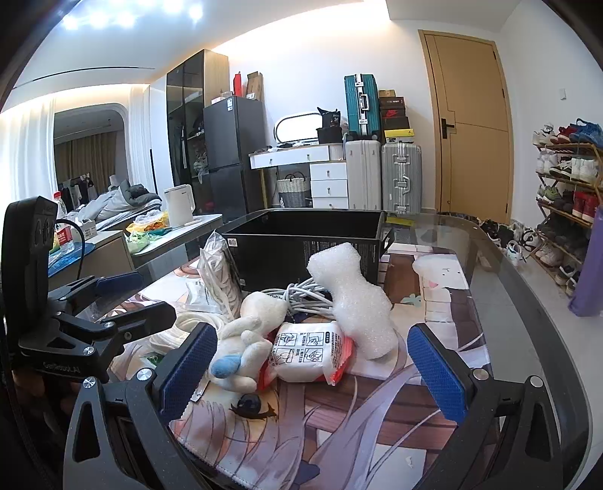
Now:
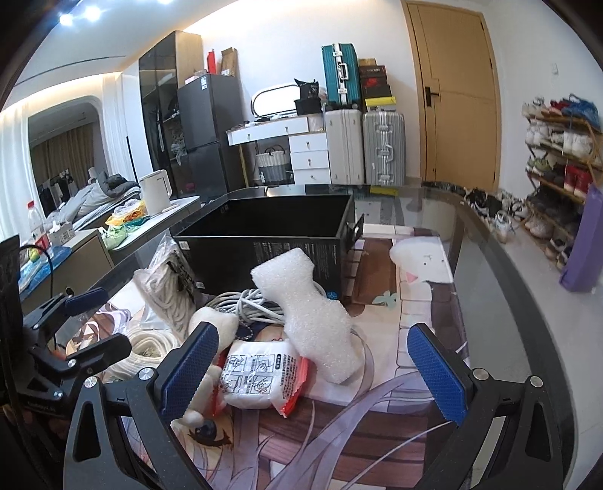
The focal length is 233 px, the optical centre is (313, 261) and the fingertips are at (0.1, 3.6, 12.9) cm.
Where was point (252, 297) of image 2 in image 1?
[299, 287]
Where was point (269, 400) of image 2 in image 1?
[321, 368]
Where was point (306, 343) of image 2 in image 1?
[355, 318]
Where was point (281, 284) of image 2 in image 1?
[335, 268]
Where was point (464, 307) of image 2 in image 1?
[479, 310]
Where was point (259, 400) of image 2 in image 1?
[311, 369]
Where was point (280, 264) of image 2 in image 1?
[335, 253]
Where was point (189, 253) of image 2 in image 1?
[236, 250]
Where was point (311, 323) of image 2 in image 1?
[359, 302]
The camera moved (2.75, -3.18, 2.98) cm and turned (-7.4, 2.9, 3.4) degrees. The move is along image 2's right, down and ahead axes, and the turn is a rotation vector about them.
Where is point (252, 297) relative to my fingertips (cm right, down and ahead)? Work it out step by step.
In image 1: (299, 287)
Lens distortion: small
Without the rotation = (299, 287) rotated by (7.4, -2.9, -3.4) degrees = (288, 258)
Shift in y = 258 - 297 = -39 px
Pixels from centre = 258 - 261 = -3 px
Depth = (focal length * move down - pixels from centre * move ahead) / shift = (233 * (-3.18) - (-3) * 2.98) / (-39) = (-740.94 - (-8.94)) / (-39) = -732 / (-39) = 18.8 cm
Right of the camera: about -5.1 cm
Down from the camera: about 3.0 cm
From the fingertips = (right, down, depth) - fingertips = (-5.1, 3.0, 18.8) - (0.1, 3.6, 12.9) = (-5.2, -0.6, 5.9) cm
Between the fingers? no
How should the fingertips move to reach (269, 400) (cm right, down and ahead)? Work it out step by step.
In image 1: (321, 368)
Lens distortion: too large to triangulate
Depth: about 12.0 cm
Right of the camera: about -2.6 cm
Down from the camera: about 8.3 cm
From the fingertips = (right, down, depth) - fingertips = (-2.6, 8.3, 12.0) - (0.1, 3.6, 12.9) = (-2.7, 4.7, -0.9) cm
Between the fingers? no
